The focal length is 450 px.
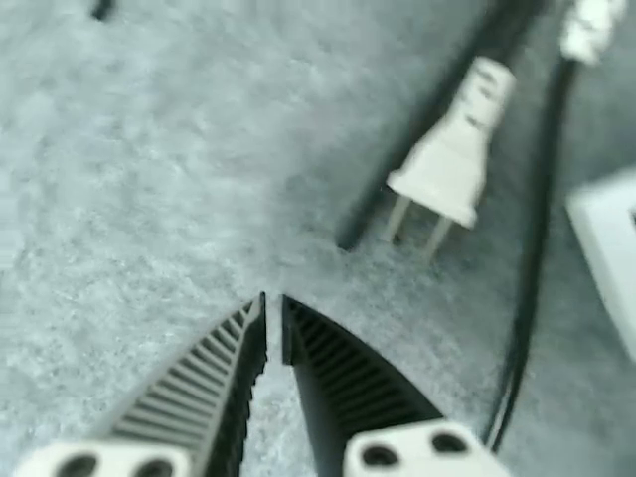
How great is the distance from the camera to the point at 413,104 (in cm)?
13.1

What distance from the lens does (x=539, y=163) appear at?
0.405 ft

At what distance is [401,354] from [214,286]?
0.215 feet

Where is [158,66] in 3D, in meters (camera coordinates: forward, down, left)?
(0.151, -0.057, 0.053)

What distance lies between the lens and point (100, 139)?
15.9cm

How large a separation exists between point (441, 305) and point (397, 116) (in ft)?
0.188

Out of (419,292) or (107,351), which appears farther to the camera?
(107,351)

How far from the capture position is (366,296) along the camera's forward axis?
0.457 feet

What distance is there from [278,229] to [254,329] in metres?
0.045

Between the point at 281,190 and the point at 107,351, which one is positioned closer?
the point at 281,190

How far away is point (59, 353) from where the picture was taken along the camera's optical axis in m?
0.172

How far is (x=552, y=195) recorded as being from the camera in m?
0.123

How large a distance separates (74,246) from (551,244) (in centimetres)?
15.9

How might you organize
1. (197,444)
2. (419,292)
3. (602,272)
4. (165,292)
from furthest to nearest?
1. (165,292)
2. (419,292)
3. (602,272)
4. (197,444)

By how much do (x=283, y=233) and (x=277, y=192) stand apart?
0.043 feet

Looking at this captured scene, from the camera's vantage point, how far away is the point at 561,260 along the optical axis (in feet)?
0.407

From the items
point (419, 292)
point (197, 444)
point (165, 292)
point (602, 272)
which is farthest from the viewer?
point (165, 292)

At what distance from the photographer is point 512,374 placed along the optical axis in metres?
0.130

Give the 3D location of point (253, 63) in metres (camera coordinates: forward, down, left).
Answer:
(0.142, -0.055, 0.019)

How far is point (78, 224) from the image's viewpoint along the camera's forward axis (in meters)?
0.165

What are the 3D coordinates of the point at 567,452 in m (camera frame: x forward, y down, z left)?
(0.127, 0.061, -0.072)

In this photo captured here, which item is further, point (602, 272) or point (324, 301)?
point (324, 301)

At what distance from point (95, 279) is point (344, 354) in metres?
0.110
